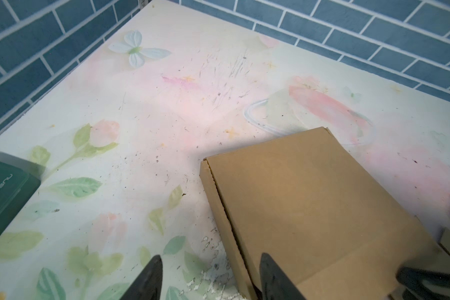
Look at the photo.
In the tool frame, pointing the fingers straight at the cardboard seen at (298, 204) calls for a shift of 9.8 centimeters right and 3.1 centimeters down.
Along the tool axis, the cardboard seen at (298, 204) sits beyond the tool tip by 8.1 centimeters.
